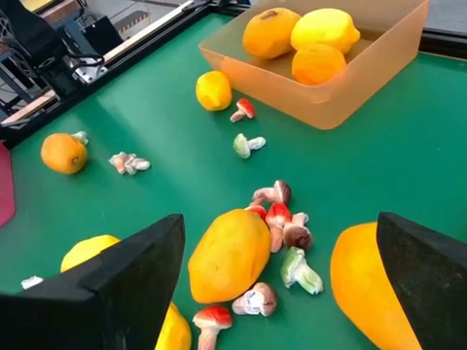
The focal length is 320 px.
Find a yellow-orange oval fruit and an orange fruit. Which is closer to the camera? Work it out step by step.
Yellow-orange oval fruit: at (228, 262), depth ≈ 23.3 cm
Orange fruit: at (63, 149), depth ≈ 45.2 cm
Depths: 23.3 < 45.2
Closer: yellow-orange oval fruit
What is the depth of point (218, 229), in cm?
24.6
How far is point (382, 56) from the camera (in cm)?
34.1
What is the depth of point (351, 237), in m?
0.193
